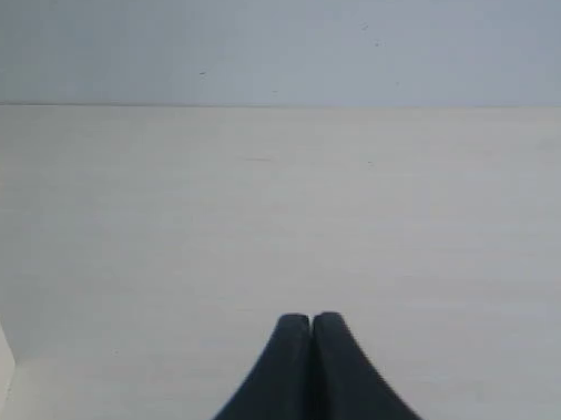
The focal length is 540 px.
Please compute the straight-line distance between the surface at (479, 289) and the surface at (51, 112). Give it in inches. Number only.
Answer: 21.1
Please tell me the depth of the surface at (126, 133) as seen from the camera. Give it in inches. Number only.
Answer: 24.6
Could you tell me how far apart the surface at (437, 3) and the surface at (167, 166) really are in inches? Number only.
Answer: 13.7
I'm trying to tell which is farther from the camera, the surface at (479, 289) or the surface at (470, 119).
Answer: surface at (470, 119)
